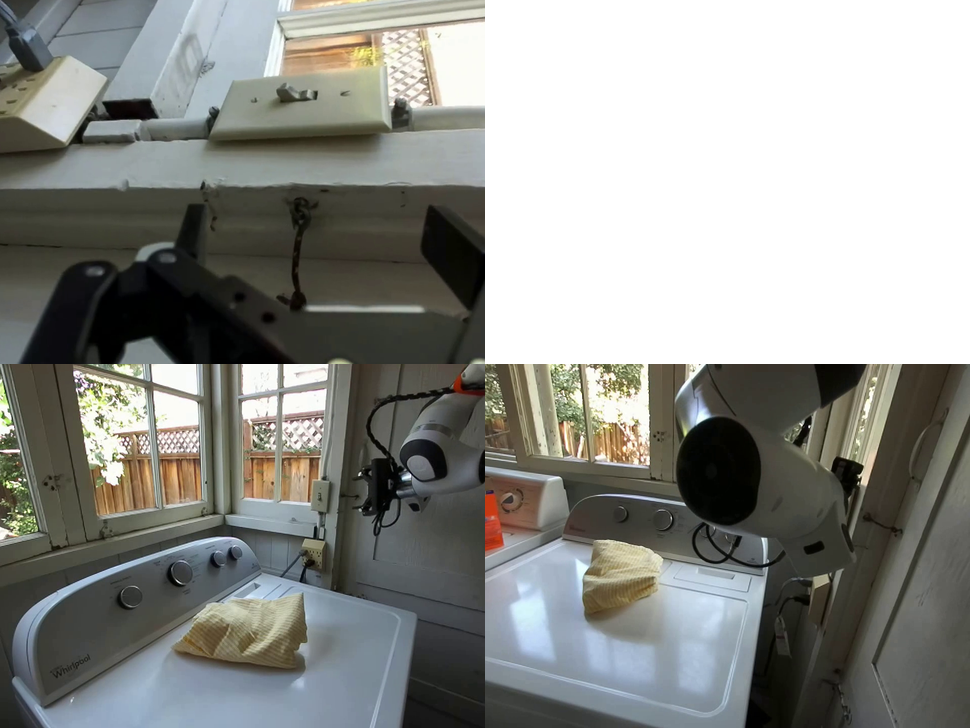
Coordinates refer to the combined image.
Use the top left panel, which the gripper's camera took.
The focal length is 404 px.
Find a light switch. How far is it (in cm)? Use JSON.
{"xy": [301, 103], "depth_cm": 26.1}
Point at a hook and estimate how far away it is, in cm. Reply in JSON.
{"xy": [296, 254], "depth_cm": 23.6}
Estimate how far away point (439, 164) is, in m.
0.22
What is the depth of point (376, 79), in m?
0.26
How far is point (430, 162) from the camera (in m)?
0.22
